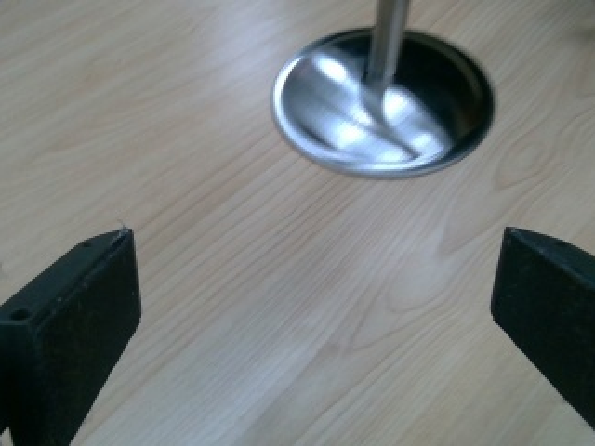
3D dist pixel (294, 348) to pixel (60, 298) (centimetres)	14
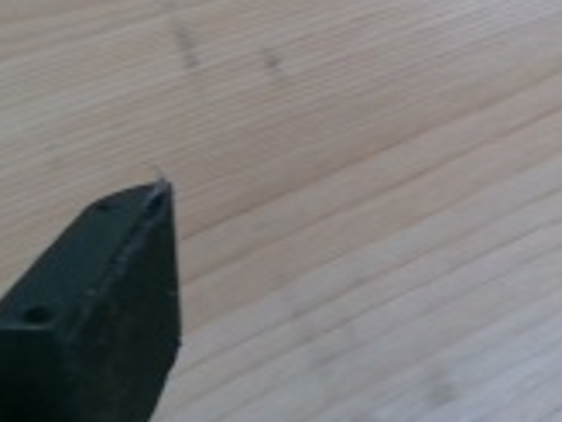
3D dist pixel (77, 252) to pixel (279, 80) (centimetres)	13
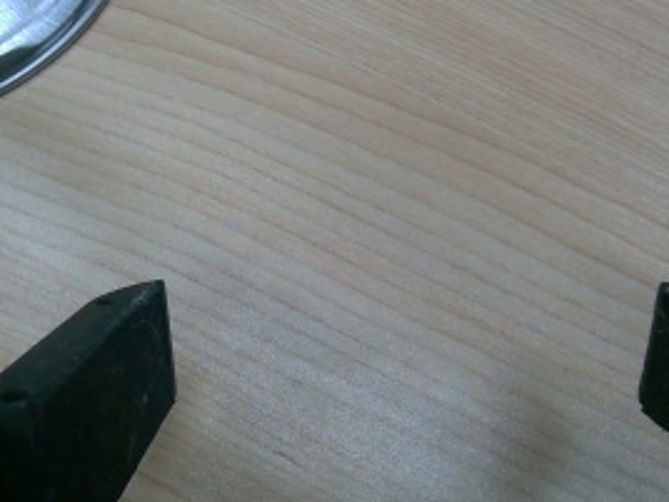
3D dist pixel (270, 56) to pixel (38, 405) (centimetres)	12
